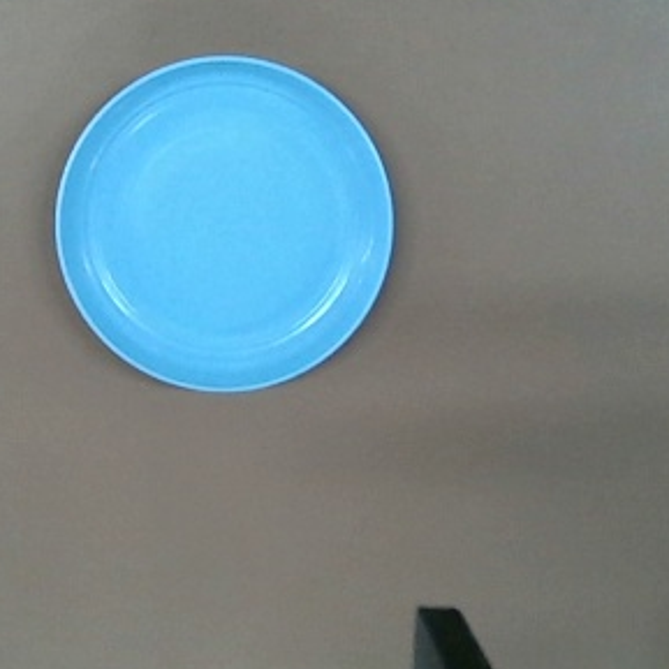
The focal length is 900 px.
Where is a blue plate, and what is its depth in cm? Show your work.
Position in the image: (225, 200)
Edge pixels: (56, 223), (392, 223)
Apparent size = 392 − 56 = 336 px
True size ≈ 20.0 cm
Depth = focal length × true size ÷ apparent size = 900 × 20.0 ÷ 336 = 53.6 cm
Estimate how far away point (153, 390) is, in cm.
57.0
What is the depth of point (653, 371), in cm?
56.4
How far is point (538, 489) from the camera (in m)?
0.580
